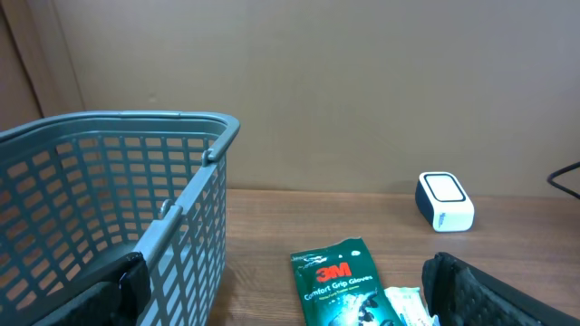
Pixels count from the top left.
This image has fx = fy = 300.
(1) Which way should you move, and how far in each direction, so you point directly at the crinkled green glove packet, in m? Number only. Use signs: + is right and up.
Solution: +0.077, -0.302
(2) How far forward until the jaws are level with the crinkled green glove packet, in m? Number only.
Solution: 0.243
